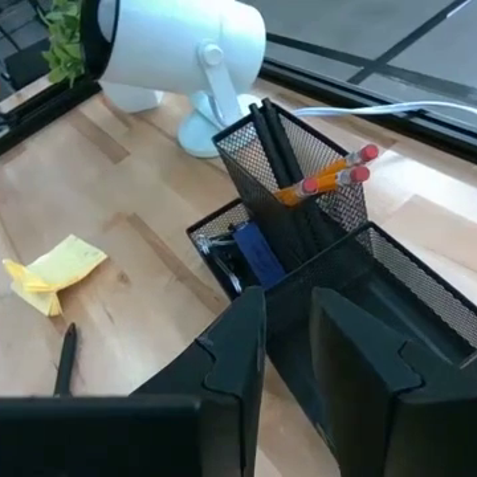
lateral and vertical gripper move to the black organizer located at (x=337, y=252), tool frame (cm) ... right 4.2, down 5.2
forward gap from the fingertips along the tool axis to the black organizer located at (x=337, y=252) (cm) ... 15.9
